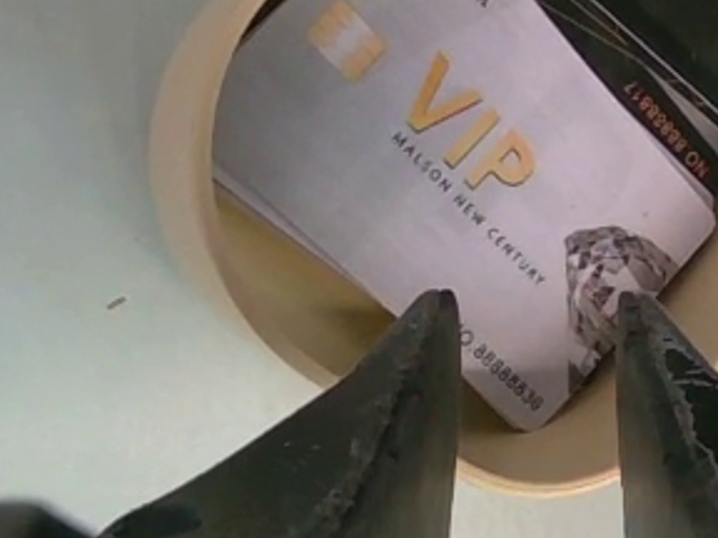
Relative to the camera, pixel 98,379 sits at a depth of nineteen centimetres.
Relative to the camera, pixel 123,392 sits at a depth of nineteen centimetres.
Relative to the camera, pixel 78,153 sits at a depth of eighteen centimetres.
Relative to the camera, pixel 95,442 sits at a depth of nineteen centimetres.
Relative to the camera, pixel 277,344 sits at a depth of fifteen centimetres.
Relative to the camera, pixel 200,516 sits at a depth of eight centimetres.
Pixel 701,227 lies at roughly nineteen centimetres from the camera.
